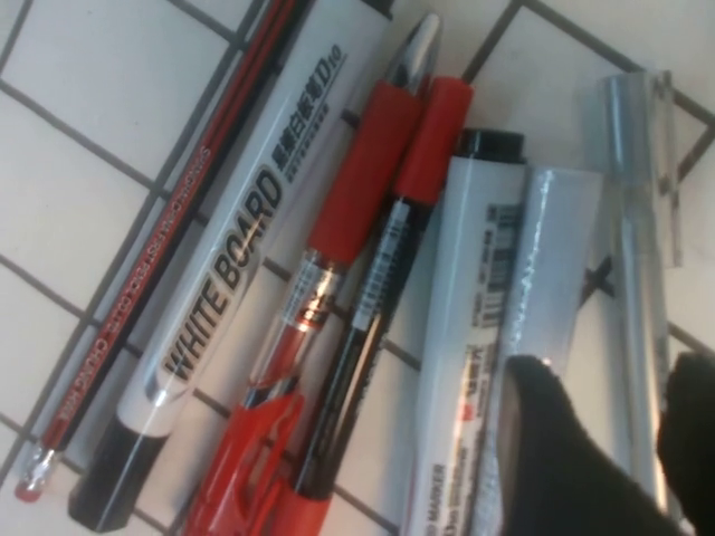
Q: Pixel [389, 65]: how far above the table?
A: Roughly 0.0 centimetres.
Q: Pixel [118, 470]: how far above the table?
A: Roughly 1.5 centimetres.
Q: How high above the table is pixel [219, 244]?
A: Roughly 1.5 centimetres.
